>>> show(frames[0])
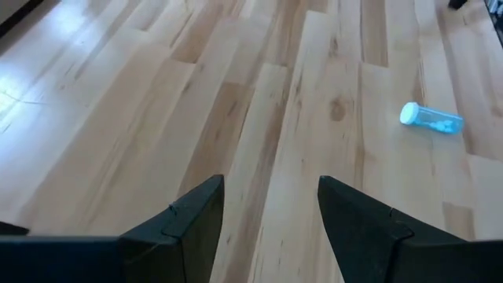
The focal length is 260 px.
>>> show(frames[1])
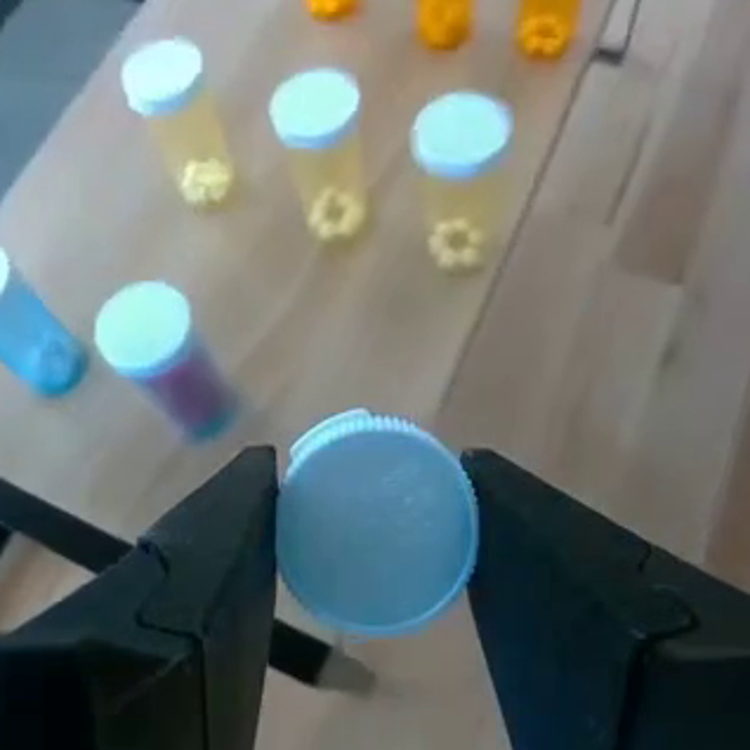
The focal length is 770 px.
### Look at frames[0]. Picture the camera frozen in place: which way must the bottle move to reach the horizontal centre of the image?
left

